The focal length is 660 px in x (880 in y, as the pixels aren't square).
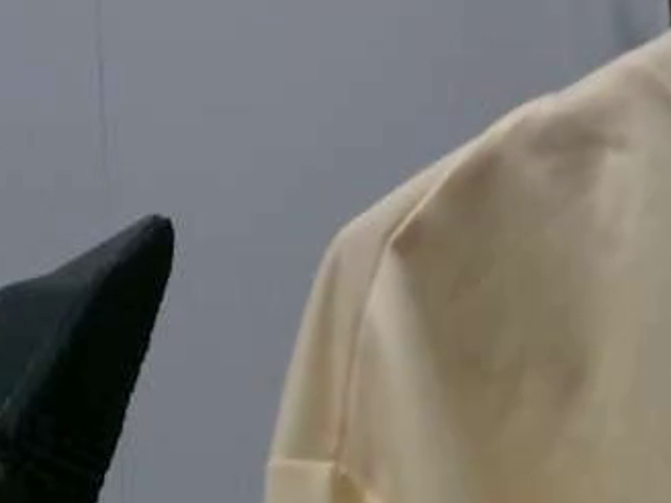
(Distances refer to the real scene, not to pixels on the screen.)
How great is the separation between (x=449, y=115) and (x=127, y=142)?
36.6 cm

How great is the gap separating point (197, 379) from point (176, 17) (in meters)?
0.27

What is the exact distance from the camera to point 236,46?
0.69 meters

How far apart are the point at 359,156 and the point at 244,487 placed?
0.29 m

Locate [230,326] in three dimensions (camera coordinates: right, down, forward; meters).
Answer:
(-0.104, 0.056, 0.668)

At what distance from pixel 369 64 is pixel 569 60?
30.6 centimetres

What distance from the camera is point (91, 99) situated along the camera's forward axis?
2.065 ft

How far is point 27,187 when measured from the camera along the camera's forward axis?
602mm

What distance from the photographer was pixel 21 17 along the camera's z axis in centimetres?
61.1

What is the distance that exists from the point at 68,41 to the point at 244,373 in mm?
287

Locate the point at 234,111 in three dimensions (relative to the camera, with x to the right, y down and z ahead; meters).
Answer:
(-0.103, -0.108, 0.684)

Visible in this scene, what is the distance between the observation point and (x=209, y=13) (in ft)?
2.25

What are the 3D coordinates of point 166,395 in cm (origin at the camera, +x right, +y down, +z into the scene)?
(-16.0, 10.3, 64.3)

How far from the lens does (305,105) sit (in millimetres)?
716

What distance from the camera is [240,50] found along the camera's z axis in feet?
2.27

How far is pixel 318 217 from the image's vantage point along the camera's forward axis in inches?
28.02

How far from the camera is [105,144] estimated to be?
0.63 metres
